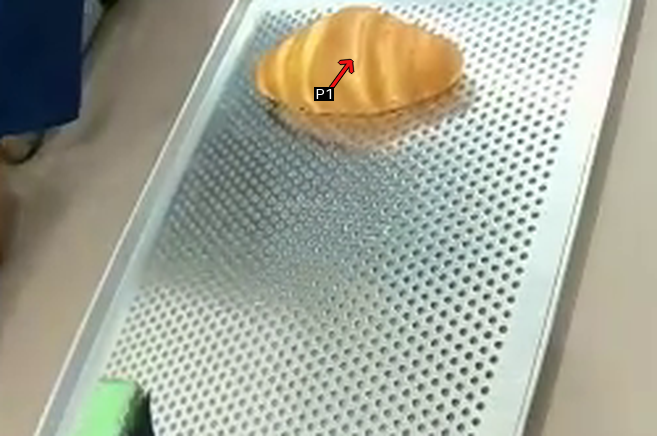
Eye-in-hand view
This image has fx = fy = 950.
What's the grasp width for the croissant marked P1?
~7.2 cm
